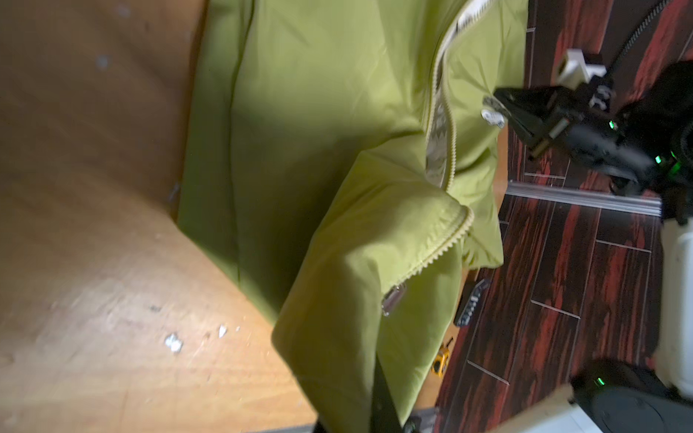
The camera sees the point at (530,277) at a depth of 74.2 cm.
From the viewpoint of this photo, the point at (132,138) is 10.9 cm away.
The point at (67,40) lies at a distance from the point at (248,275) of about 11.8 cm.
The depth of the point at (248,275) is 15.6 cm.
